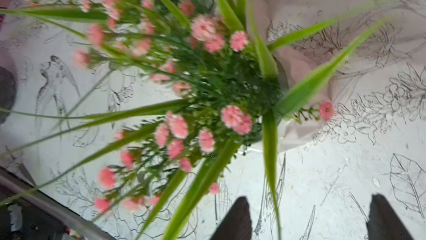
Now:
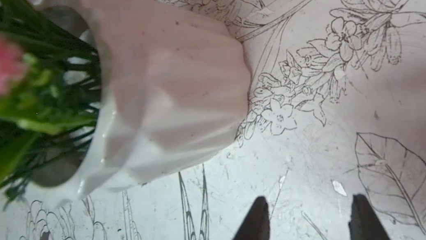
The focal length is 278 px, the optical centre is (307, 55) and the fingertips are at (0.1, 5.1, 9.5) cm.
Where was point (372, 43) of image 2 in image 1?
[412, 104]
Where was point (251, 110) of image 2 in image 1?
[326, 124]
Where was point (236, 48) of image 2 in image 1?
[325, 83]
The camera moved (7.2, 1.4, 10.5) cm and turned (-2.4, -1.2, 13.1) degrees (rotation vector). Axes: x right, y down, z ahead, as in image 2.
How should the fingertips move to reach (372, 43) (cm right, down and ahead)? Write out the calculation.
Match in image 1: (412, 104)
Lens distortion: small
Corrected for the turn = (412, 104) rotated by (2.4, 1.2, -13.1) degrees = (425, 67)
Disparity in x = 425 - 372 = 53 px
Pixels from centre = 425 - 307 = 118 px
Depth = (focal length * move right - pixels from centre * move ahead) / disparity = (278 * 7.2 - 118 * 10.5) / 53 = (2001.6 - 1239) / 53 = 762.6 / 53 = 14.4 cm
Right of the camera = (x - centre x) * depth / focal length = (372 - 307) * 14.4 / 278 = 3.4 cm
Down from the camera = (y - centre y) * depth / focal length = (43 - 55) * 14.4 / 278 = -0.6 cm
Offset = (right, down, depth) - fingertips = (3.4, -0.6, 14.4) - (0.1, 5.1, 9.5) = (3.3, -5.7, 4.9) cm
Between the fingers? no
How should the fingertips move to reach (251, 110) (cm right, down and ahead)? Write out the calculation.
Match in image 1: (326, 124)
Lens distortion: small
Corrected for the turn = (326, 124) rotated by (2.4, 1.2, -13.1) degrees = (345, 105)
Disparity in x = 345 - 251 = 94 px
Pixels from centre = 345 - 307 = 38 px
Depth = (focal length * move right - pixels from centre * move ahead) / disparity = (278 * 7.2 - 38 * 10.5) / 94 = (2001.6 - 399) / 94 = 1602.6 / 94 = 17.0 cm
Right of the camera: about -3.4 cm
Down from the camera: about 3.2 cm
Offset = (right, down, depth) - fingertips = (-3.4, 3.2, 17.0) - (0.1, 5.1, 9.5) = (-3.5, -1.9, 7.5) cm
Between the fingers? no
